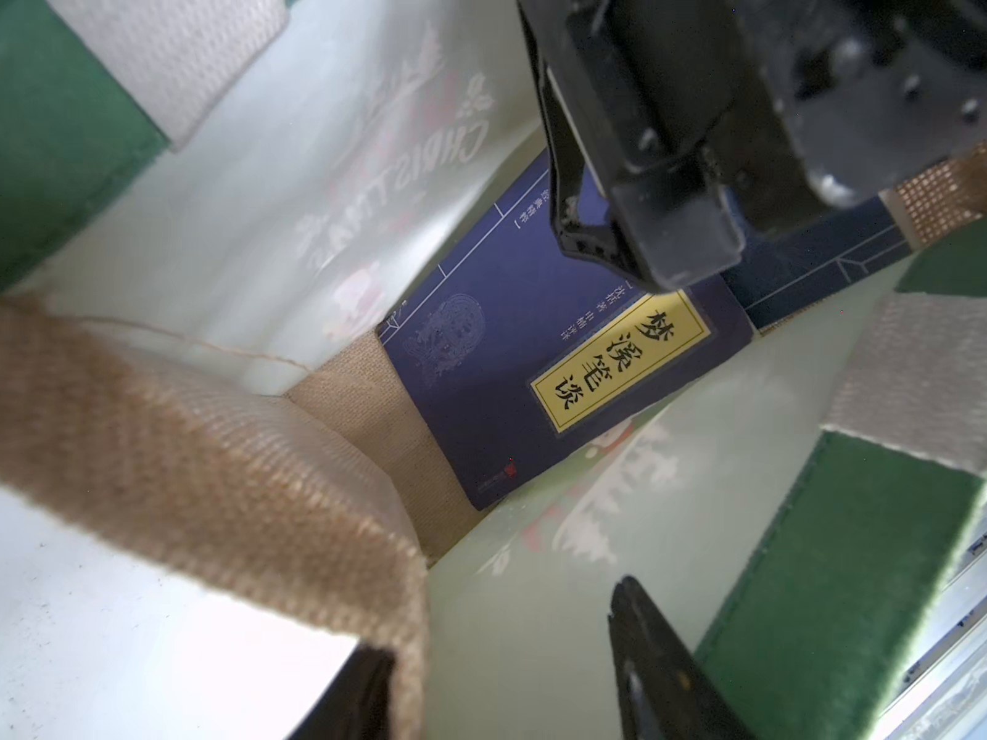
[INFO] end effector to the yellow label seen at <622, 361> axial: 15 cm
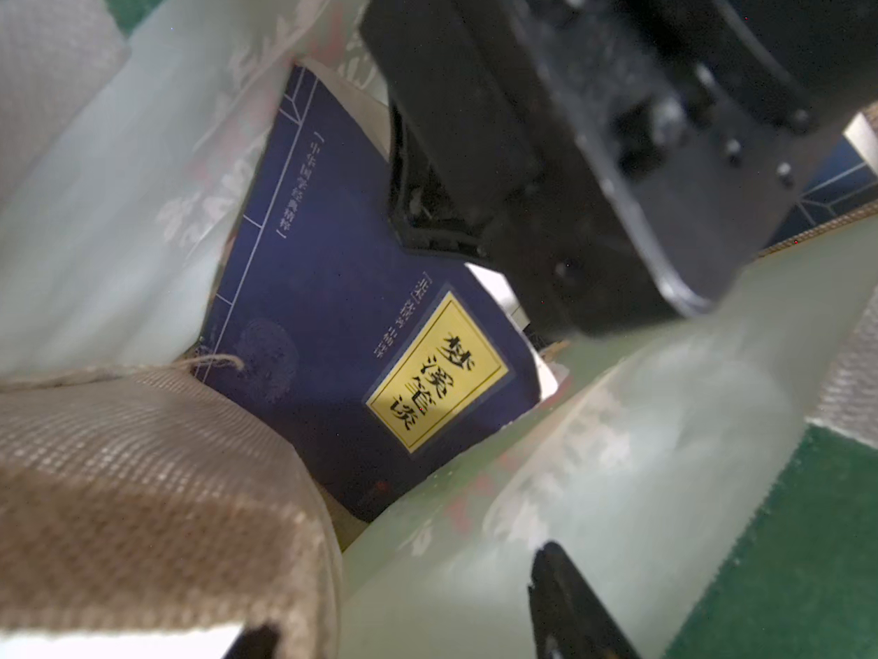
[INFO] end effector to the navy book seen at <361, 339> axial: 10 cm
